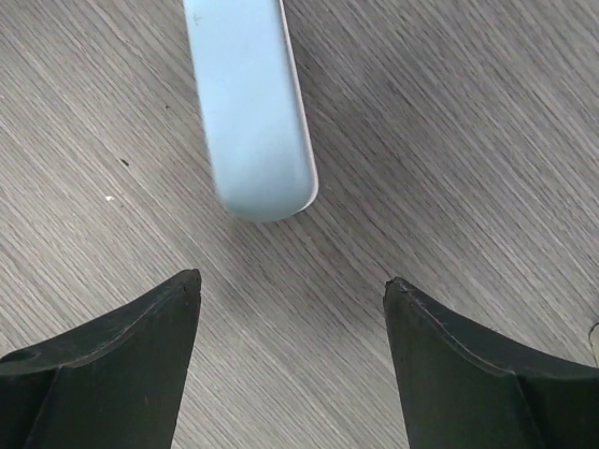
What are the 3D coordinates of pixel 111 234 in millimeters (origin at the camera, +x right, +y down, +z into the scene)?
(-83, 5, 184)

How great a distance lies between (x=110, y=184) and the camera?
0.593 feet

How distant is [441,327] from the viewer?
94 mm

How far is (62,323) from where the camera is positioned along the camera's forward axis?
7.59 inches

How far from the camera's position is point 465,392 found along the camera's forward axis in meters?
0.08

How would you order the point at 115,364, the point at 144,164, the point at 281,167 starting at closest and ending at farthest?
the point at 115,364 → the point at 281,167 → the point at 144,164

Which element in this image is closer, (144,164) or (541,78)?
(541,78)

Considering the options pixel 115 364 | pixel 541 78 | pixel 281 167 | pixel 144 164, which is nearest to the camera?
pixel 115 364

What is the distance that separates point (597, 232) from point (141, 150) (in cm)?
18.7

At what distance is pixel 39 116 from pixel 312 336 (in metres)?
0.15

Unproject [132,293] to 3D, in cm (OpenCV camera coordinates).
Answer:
(-7.5, 3.1, 18.7)

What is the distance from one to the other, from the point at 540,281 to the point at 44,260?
21.4cm

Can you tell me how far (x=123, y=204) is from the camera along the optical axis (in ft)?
0.60

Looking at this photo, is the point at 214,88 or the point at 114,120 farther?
the point at 114,120

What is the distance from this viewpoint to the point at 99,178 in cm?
18.1

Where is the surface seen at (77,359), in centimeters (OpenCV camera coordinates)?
(-3.8, 2.3, 7.1)

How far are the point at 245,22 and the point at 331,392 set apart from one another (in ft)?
0.49

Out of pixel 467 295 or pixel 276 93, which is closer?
pixel 276 93

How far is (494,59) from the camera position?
158mm

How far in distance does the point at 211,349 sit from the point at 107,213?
7.6cm

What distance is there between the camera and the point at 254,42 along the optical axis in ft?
0.40

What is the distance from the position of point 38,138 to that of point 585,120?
0.22m

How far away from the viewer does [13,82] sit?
7.04 inches
